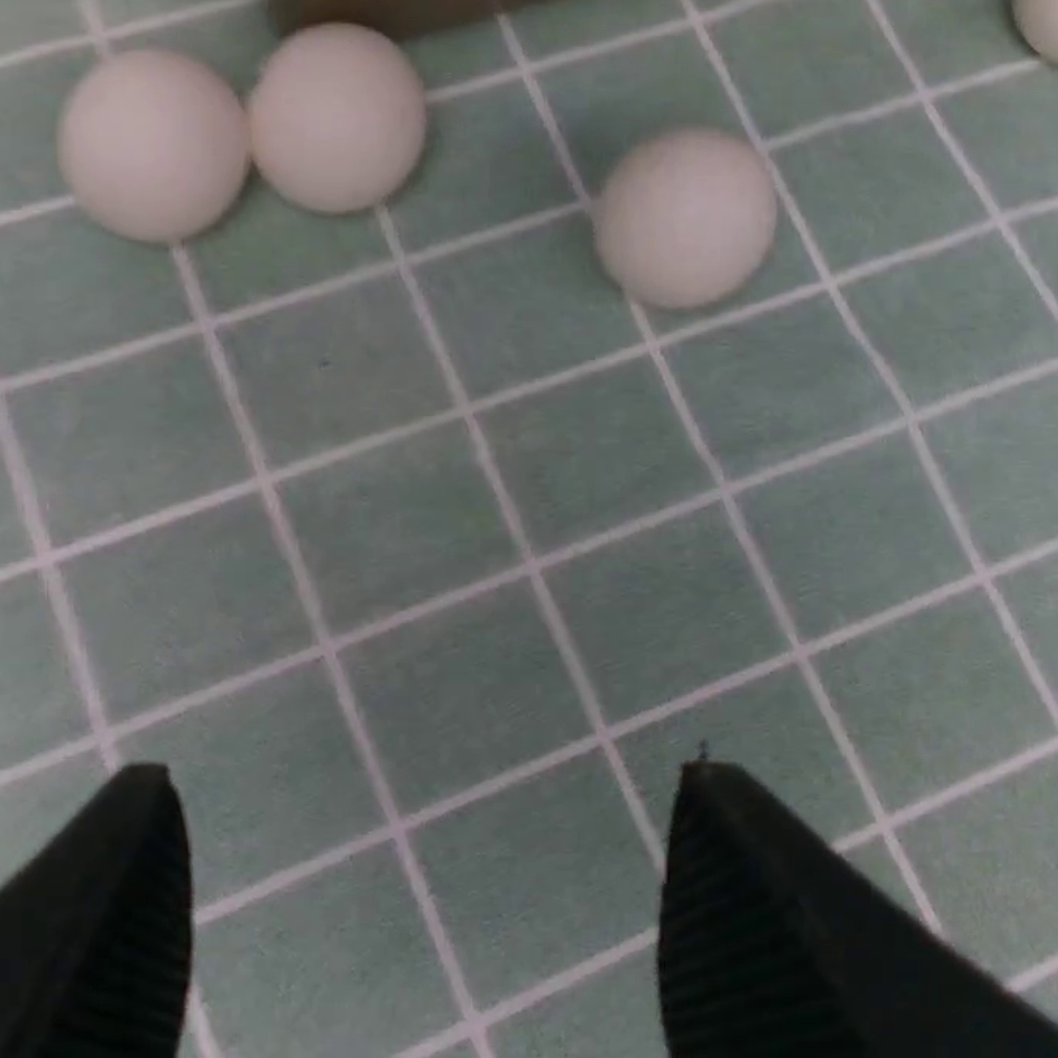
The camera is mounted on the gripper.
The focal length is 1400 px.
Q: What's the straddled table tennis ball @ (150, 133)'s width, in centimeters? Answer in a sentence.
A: Edge to edge, the straddled table tennis ball @ (150, 133) spans 3.9 centimeters.
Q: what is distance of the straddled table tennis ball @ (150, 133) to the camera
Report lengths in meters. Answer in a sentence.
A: The camera sees the straddled table tennis ball @ (150, 133) at a depth of 0.290 meters.
